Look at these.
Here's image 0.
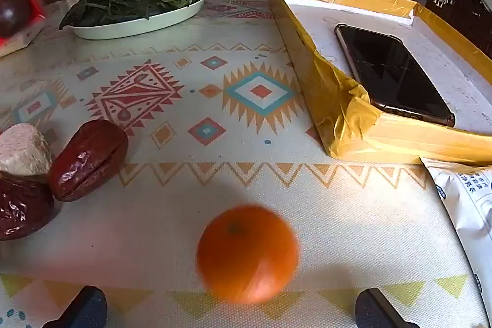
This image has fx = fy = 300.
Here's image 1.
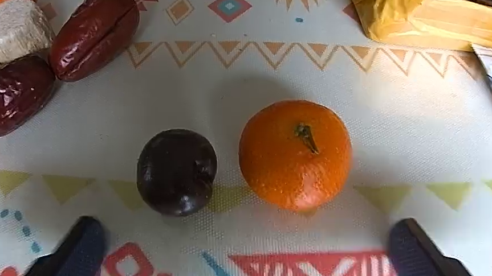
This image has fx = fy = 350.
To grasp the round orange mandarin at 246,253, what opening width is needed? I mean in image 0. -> Approximately 1.4 inches
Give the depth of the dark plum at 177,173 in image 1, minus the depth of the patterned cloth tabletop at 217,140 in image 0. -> -2.5 inches
